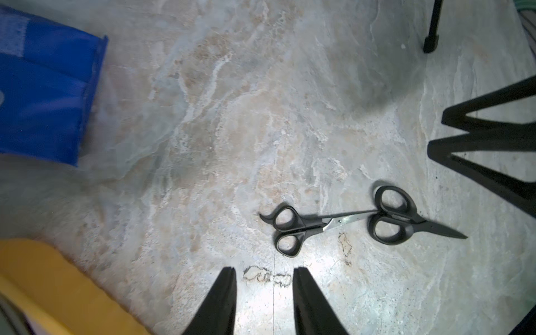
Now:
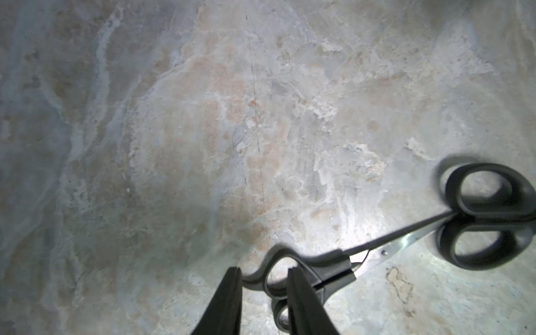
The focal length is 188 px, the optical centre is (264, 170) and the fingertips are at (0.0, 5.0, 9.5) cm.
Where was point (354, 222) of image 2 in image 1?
[327, 201]
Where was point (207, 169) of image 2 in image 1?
[255, 149]
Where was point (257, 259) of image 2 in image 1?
[271, 207]
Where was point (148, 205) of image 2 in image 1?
[219, 159]
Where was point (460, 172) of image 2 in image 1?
[383, 188]
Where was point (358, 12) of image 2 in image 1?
[346, 94]
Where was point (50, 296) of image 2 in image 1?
[148, 196]
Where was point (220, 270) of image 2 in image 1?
[250, 208]
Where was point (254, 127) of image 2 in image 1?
[285, 134]
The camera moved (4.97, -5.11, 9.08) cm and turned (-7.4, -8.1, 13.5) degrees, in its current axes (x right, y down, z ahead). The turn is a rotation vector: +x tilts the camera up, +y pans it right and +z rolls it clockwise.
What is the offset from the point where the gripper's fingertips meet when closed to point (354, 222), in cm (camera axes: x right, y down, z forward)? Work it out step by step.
In image 1: (327, 201)
Lens distortion: small
Corrected for the turn = (327, 201) rotated by (7.4, 8.1, -13.5) degrees = (360, 158)
Shift in y = 158 − 222 = -64 px
Pixels from centre = 158 − 170 = -12 px
Depth = (focal length × move down − pixels from centre × move ahead) / shift = (188 × (-5.11) − (-12) × 9.08) / (-64) = (-960.68 − (-108.96)) / (-64) = -851.72 / (-64) = 13.3 cm
Right of the camera ≈ 6.4 cm
Down from the camera ≈ 3.4 cm
From the fingertips = (right, down, depth) − fingertips = (6.4, 3.4, 13.3) − (0.0, 5.0, 9.5) = (6.4, -1.6, 3.8) cm
Would the fingertips close on that exact spot? no
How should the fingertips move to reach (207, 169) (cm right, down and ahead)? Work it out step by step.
In image 1: (255, 149)
Lens distortion: small
Corrected for the turn = (255, 149) rotated by (7.4, 8.1, -13.5) degrees = (274, 124)
Shift in x = 274 − 207 = 67 px
Pixels from centre = 274 − 264 = 10 px
Depth = (focal length × move right − pixels from centre × move ahead) / shift = (188 × 4.97 − 10 × 9.08) / 67 = (934.36 − 90.8) / 67 = 843.56 / 67 = 12.6 cm
Right of the camera = (x − centre x) × depth / focal length = (207 − 264) × 12.6 / 188 = -3.8 cm
Down from the camera = (y − centre y) × depth / focal length = (169 − 170) × 12.6 / 188 = -0.1 cm
From the fingertips = (right, down, depth) − fingertips = (-3.8, -0.1, 12.6) − (0.0, 5.0, 9.5) = (-3.8, -5.1, 3.1) cm
Would the fingertips close on that exact spot? no
